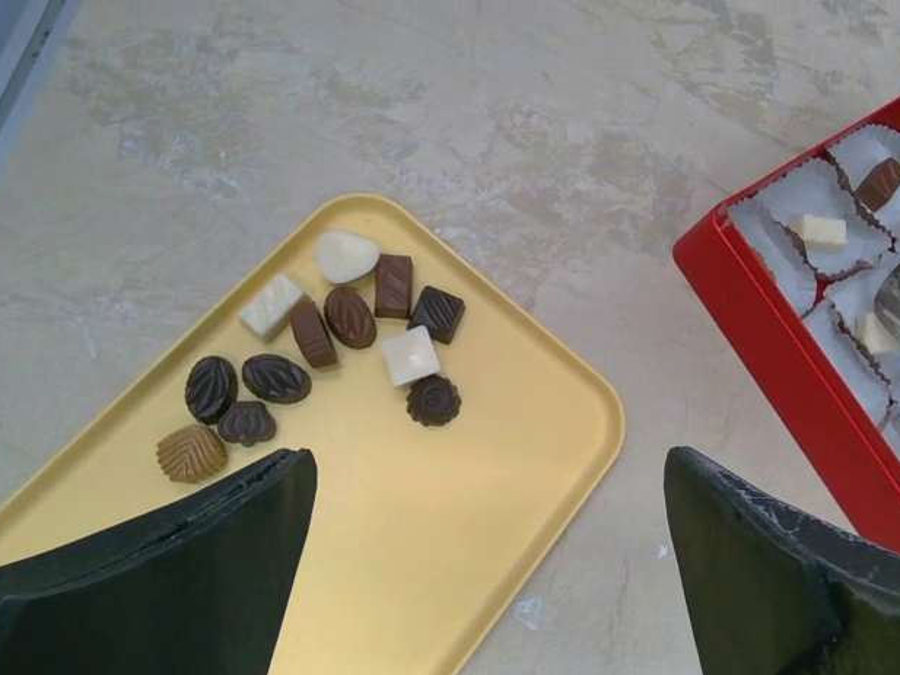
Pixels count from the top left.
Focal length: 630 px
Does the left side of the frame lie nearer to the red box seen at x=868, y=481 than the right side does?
No.

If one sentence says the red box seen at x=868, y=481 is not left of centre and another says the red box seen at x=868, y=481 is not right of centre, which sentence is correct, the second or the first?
The first.

